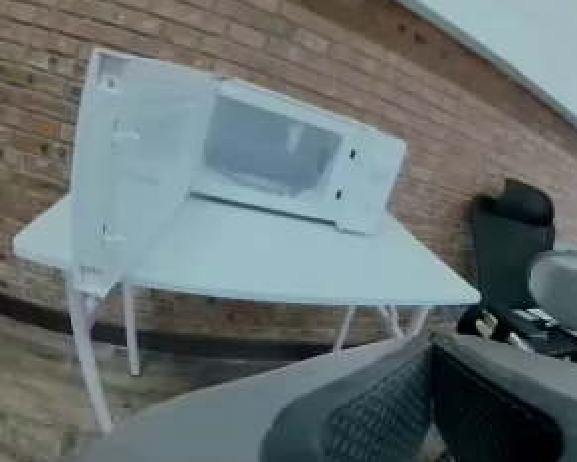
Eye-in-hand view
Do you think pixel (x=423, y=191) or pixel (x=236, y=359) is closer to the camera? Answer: pixel (x=423, y=191)
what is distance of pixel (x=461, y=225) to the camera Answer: 118.1 centimetres
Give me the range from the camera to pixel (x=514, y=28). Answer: 69.2 centimetres
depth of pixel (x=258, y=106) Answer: 62.3 centimetres
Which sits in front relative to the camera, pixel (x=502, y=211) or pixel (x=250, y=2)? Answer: pixel (x=250, y=2)
